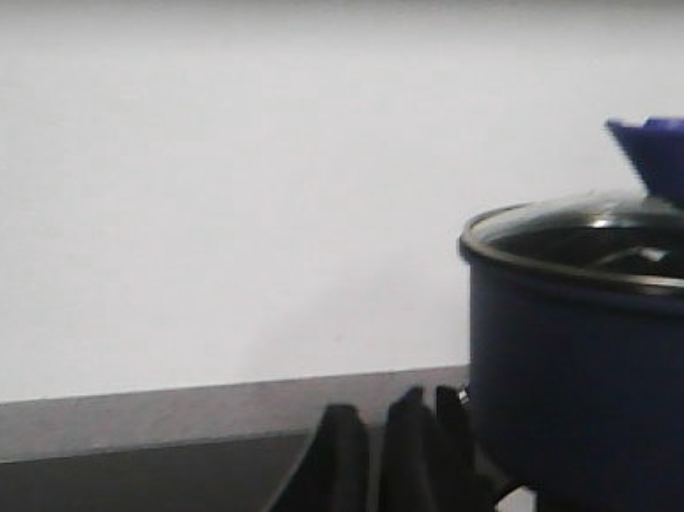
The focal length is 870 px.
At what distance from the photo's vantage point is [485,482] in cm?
41.2

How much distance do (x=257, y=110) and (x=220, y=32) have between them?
53 millimetres

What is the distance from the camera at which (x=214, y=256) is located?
1.867 ft

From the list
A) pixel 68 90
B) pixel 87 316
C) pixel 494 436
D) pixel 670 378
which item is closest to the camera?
pixel 670 378

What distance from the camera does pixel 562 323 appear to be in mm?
282

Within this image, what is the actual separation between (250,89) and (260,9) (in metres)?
0.049

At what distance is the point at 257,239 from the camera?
22.51 inches

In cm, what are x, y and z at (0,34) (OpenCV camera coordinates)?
(-19.8, -13.0, 51.4)

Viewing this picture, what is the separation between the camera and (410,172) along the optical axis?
0.581m

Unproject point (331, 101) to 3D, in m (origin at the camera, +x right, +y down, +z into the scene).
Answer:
(-0.007, -0.100, 0.561)

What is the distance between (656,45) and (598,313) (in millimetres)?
389

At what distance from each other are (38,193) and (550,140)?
1.102 ft

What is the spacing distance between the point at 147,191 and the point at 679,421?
373 millimetres

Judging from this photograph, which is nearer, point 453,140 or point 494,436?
point 494,436

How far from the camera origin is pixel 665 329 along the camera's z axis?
0.857ft

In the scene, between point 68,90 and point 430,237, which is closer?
point 68,90

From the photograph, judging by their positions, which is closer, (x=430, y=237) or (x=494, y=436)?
(x=494, y=436)

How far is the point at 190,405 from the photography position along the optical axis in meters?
0.557

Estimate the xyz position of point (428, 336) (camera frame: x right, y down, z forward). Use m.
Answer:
(0.061, 0.056, 0.612)

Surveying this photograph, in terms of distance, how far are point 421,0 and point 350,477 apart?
506 millimetres

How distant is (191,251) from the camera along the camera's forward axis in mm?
565

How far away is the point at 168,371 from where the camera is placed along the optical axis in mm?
581

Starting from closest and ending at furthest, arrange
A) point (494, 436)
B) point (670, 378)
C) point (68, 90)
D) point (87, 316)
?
point (670, 378) < point (494, 436) < point (68, 90) < point (87, 316)
